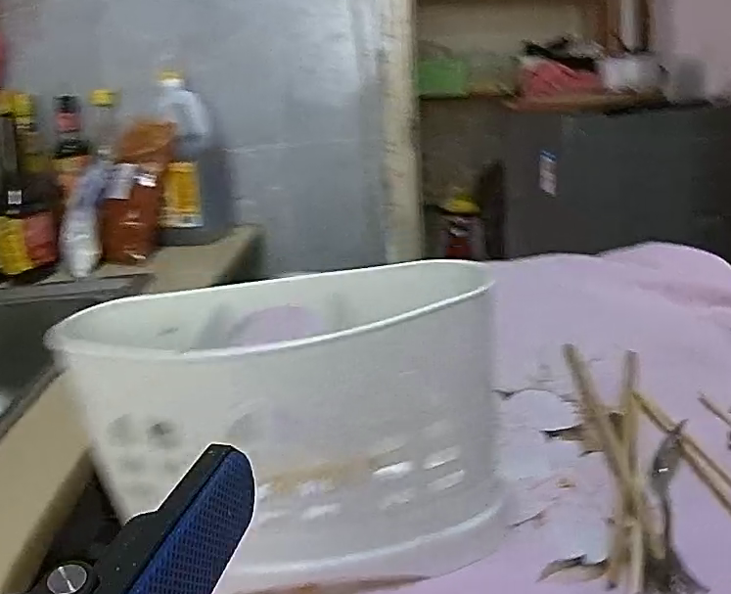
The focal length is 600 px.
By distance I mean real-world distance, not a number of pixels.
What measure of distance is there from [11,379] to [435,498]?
0.72 meters

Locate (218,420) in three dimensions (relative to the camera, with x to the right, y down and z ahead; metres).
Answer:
(-0.056, 0.045, 0.216)

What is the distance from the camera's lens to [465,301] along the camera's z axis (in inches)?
8.74

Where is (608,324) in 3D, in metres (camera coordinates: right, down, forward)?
(0.202, 0.024, 0.473)

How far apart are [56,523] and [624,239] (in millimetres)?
1295

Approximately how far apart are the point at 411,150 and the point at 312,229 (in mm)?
198

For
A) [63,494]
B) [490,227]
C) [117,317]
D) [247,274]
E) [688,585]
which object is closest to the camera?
[688,585]

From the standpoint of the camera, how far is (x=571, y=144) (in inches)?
48.14

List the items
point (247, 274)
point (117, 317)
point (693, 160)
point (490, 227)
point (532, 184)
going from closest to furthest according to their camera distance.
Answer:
1. point (117, 317)
2. point (247, 274)
3. point (693, 160)
4. point (532, 184)
5. point (490, 227)

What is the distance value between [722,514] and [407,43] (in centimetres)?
79.4

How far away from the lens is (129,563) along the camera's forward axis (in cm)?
7.8

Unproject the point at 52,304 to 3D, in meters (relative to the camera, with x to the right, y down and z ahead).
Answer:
(-0.414, 0.013, 0.711)

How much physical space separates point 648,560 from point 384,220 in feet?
2.48

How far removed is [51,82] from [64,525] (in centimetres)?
81.8

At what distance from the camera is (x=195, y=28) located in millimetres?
843

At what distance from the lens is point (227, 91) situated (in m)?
0.88

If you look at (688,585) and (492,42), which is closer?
(688,585)

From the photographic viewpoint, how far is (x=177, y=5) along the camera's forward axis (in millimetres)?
831

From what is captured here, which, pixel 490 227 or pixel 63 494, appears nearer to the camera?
pixel 63 494

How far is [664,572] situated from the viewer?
225 millimetres

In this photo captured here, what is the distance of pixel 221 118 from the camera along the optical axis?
0.89m

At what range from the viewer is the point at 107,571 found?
0.251ft

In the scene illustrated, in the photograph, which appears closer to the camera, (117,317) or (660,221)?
(117,317)
